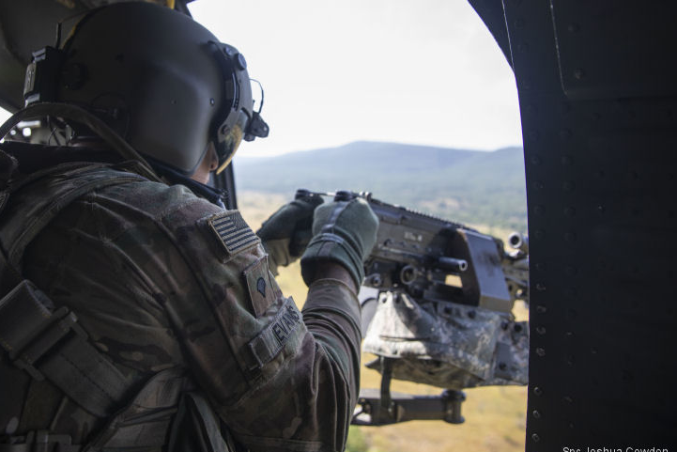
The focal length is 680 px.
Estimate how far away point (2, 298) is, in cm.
85.3
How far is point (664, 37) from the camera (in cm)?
87.8
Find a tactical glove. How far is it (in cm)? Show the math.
Location: (341, 238)
Edge pixels: (307, 284), (366, 202)
Apparent span = √((366 − 307)² + (284 − 202)²) = 101 px
Real span ≈ 18.9 cm
Distance from the camera = focal length × real span ÷ apparent span = 680 × 18.9 ÷ 101 = 127.2 cm
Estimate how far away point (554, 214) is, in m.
0.978
